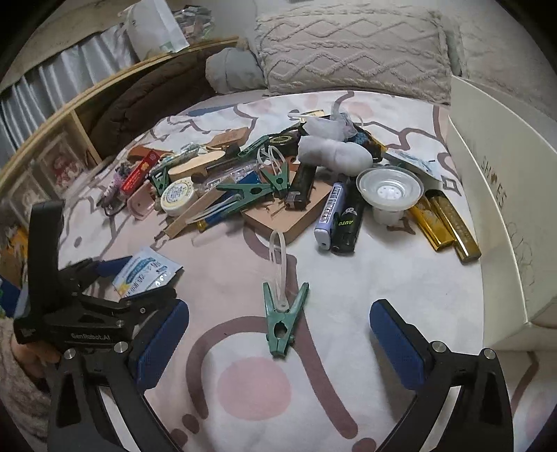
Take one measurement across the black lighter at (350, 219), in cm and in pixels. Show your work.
Physical size ≈ 1.8 cm
Edges: (340, 216), (361, 222)
Size in pixels = √((361 - 340)² + (222 - 216)²) = 22 px
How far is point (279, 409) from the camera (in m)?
0.094
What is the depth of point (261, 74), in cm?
67.0
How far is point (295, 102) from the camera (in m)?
0.369
